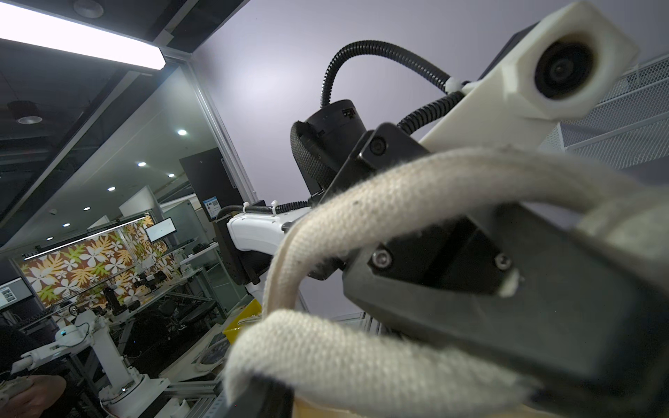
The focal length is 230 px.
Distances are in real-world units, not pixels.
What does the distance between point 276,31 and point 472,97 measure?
699 millimetres

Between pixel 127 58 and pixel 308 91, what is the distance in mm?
441

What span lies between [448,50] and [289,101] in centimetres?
42.0

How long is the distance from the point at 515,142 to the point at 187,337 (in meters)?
3.473

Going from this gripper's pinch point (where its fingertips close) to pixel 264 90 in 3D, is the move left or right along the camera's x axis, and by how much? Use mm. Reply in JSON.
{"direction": "left", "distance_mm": 217}

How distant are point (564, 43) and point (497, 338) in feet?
0.347

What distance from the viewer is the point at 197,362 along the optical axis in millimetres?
79

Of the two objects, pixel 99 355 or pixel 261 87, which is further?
pixel 99 355

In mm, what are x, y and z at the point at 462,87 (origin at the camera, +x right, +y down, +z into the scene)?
(75, -65, 142)

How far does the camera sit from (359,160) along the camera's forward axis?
0.109 metres

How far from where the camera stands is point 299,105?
26.50 inches

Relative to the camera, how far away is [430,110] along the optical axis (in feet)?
0.459

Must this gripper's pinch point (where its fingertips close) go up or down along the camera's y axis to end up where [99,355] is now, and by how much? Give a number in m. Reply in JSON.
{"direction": "down", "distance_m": 0.457}

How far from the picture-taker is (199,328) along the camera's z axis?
2.697 meters

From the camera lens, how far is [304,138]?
17.4 cm

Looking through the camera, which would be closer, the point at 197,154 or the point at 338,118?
the point at 338,118

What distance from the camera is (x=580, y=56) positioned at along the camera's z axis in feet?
0.295

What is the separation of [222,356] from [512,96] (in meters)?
1.223

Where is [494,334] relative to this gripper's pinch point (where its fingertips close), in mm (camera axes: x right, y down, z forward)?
(36, -22, -42)

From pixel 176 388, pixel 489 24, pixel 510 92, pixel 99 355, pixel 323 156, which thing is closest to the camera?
pixel 176 388

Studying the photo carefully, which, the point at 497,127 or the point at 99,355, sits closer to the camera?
the point at 497,127

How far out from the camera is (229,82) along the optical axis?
73.3 centimetres

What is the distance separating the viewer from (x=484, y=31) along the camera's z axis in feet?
1.610

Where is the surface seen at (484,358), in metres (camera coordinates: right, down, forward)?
(0.034, 0.034, 0.054)

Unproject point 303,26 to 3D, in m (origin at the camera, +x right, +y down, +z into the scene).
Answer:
(-0.091, -0.429, 0.614)

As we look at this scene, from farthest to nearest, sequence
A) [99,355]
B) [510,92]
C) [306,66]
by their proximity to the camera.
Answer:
[99,355] > [306,66] > [510,92]

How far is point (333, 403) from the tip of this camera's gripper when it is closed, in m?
0.040
